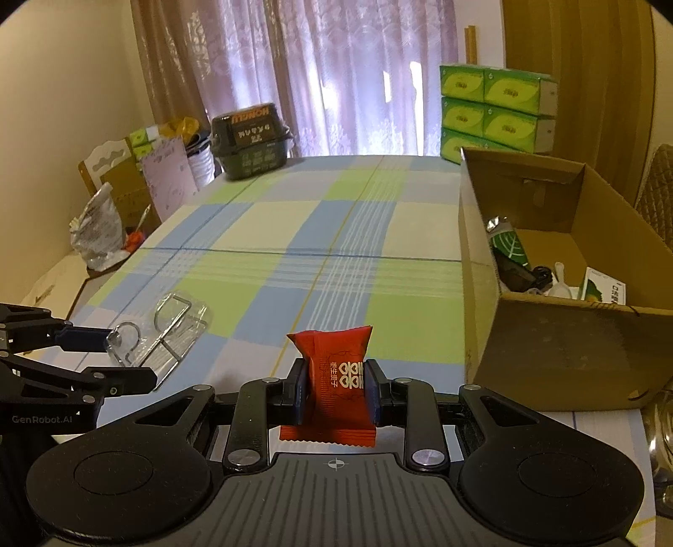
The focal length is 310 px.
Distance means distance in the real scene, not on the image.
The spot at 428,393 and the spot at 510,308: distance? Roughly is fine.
4 in

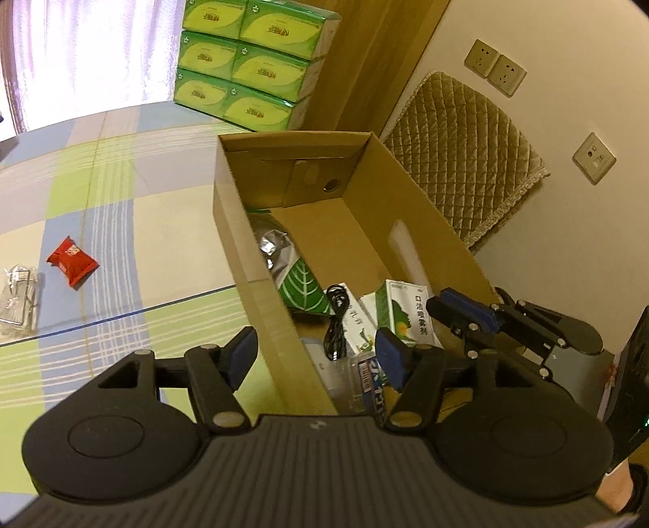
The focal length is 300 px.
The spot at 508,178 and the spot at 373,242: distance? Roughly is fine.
16 in

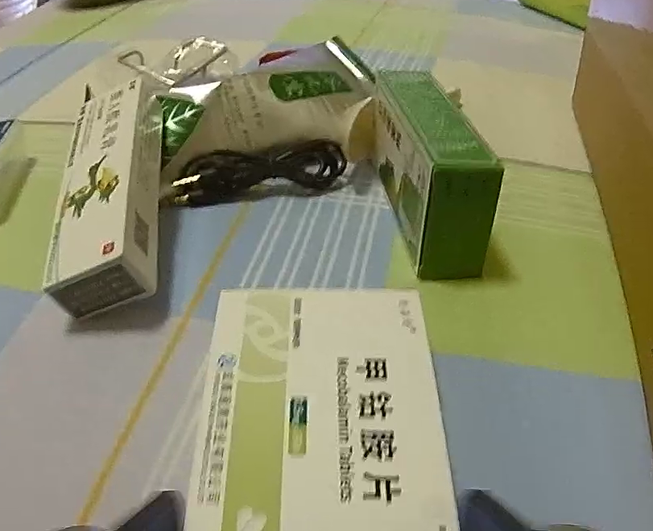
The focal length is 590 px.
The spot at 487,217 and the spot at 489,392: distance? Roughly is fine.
3 in

